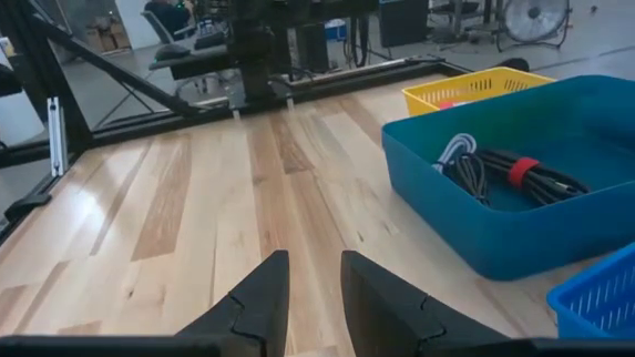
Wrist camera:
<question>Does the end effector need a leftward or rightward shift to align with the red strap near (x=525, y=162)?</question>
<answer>Right.</answer>
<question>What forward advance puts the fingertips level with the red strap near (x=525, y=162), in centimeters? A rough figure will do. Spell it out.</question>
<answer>Twenty-three centimetres.</answer>
